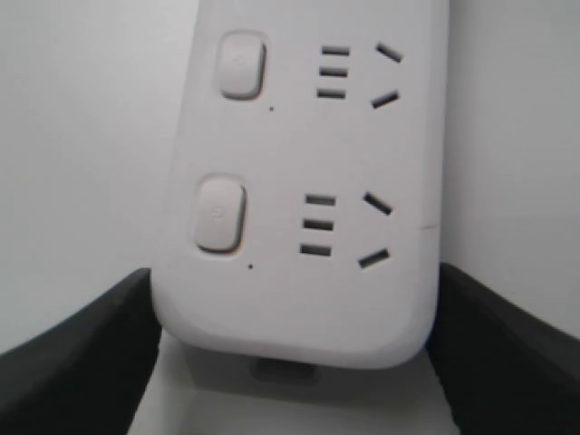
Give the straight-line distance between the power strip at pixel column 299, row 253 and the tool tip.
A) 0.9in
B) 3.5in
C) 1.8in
A) 0.9in
